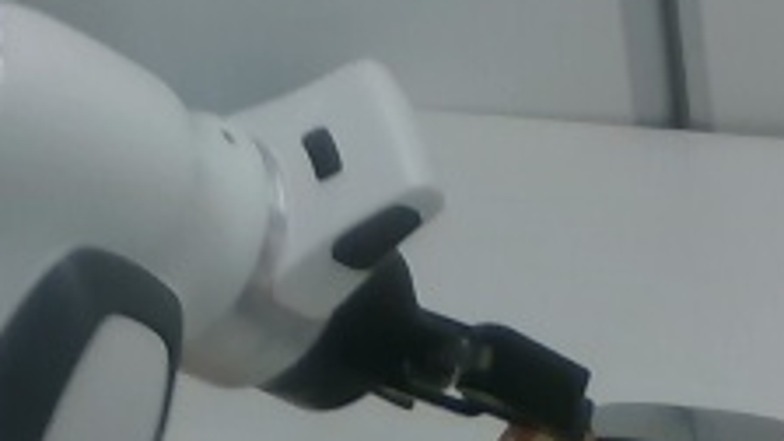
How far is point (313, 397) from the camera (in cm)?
80.9
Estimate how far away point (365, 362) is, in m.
0.80
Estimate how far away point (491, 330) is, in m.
0.80
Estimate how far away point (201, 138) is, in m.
0.71
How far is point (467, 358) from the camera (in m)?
0.81
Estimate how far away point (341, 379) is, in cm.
80.0
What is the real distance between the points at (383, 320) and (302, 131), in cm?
8.3
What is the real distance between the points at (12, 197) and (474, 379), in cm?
22.3
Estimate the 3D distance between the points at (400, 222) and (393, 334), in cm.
7.2
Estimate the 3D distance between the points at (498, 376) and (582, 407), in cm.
8.1
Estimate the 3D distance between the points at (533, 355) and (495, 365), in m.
0.02
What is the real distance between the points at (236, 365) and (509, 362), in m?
0.11
